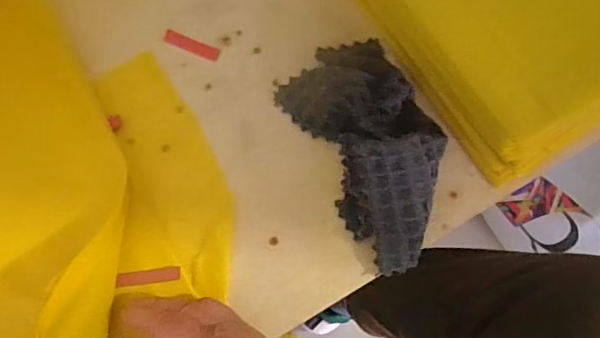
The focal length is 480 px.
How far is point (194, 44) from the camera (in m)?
0.38
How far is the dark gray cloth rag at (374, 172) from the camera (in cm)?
34.3
